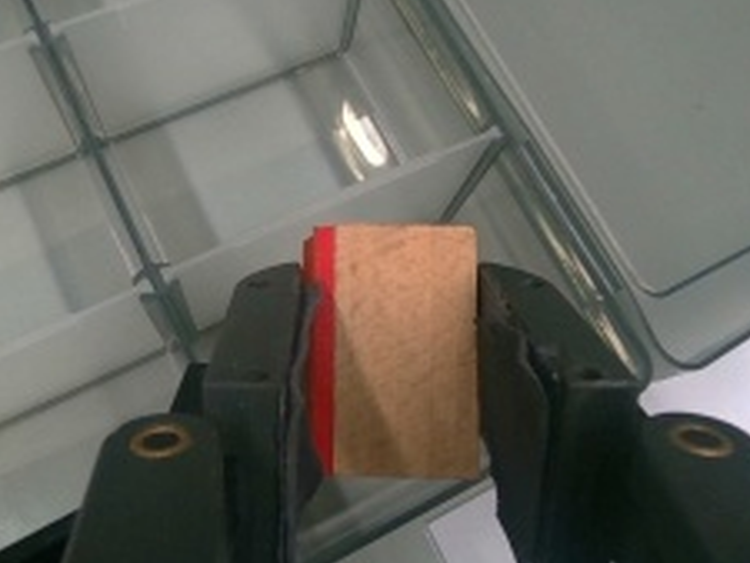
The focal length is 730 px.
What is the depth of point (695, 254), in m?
0.159
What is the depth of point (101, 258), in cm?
15.3
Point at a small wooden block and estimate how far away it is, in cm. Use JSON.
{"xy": [391, 271], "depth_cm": 8.6}
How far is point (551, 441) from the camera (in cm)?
7.1
